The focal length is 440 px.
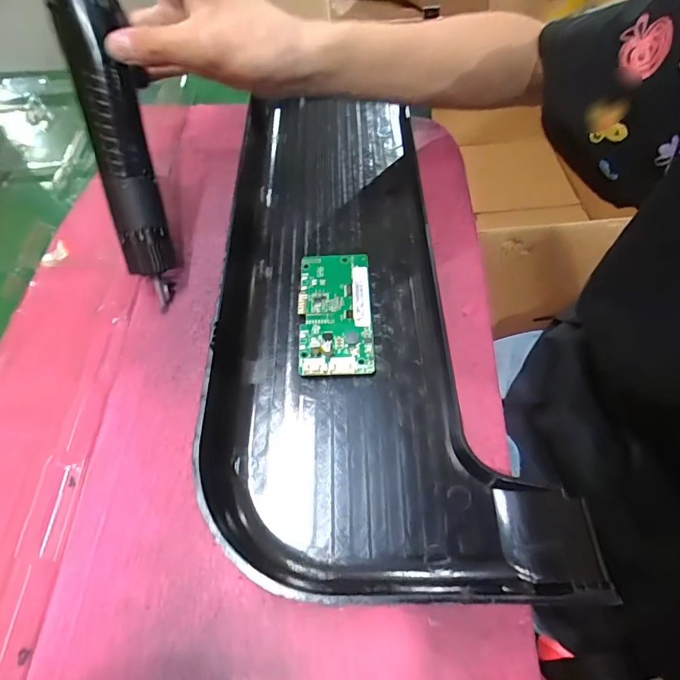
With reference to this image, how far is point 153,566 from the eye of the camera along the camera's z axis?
9.32 inches

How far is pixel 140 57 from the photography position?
0.25 meters

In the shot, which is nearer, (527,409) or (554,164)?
(527,409)

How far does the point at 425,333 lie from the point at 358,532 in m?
0.13

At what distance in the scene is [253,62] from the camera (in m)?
0.26

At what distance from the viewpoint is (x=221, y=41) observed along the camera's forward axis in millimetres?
245

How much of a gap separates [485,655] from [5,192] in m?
0.49

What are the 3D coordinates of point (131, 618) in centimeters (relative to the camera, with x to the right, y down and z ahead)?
(-10.3, 13.6, 22.5)

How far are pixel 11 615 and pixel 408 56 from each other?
0.41 meters

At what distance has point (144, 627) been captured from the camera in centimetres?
22.4

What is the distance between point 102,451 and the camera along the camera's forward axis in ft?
0.88

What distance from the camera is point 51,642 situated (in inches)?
8.66

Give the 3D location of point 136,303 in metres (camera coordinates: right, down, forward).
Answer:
(-0.146, -0.027, 0.315)

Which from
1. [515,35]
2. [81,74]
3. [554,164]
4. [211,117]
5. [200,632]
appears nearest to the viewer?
[200,632]

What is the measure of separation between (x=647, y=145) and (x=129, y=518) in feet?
1.33

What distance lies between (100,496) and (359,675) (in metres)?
0.16

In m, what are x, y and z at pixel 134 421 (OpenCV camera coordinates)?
(-0.128, 0.050, 0.277)

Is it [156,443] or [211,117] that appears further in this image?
[211,117]

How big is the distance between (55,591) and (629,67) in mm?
454

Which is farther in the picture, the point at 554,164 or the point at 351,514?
the point at 554,164

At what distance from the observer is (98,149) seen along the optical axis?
0.867 feet

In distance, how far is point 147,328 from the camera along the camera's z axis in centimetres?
31.0

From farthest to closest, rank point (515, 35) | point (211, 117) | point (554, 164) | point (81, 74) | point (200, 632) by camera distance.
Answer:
point (554, 164) → point (211, 117) → point (515, 35) → point (81, 74) → point (200, 632)
